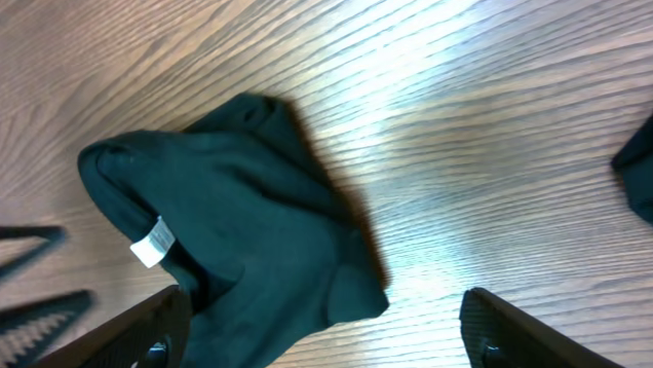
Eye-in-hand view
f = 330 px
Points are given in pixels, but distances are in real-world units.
range the spot at pixel column 250, row 267 to the spot at pixel column 17, row 127 = 33.8 cm
distant one of the spot at pixel column 17, row 127, the spot at pixel column 174, row 126 = the spot at pixel column 17, row 127
deeper of the spot at pixel column 490, row 99 and the spot at pixel column 107, row 54 = the spot at pixel column 107, row 54
the spot at pixel column 250, row 267 camera range = 28.1 cm
the spot at pixel column 174, row 126 ↔ the spot at pixel column 240, row 256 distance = 14.1 cm
depth reading for the spot at pixel column 343, row 119 = 26.5 cm
the spot at pixel column 240, row 256 distance from lens = 28.0 cm
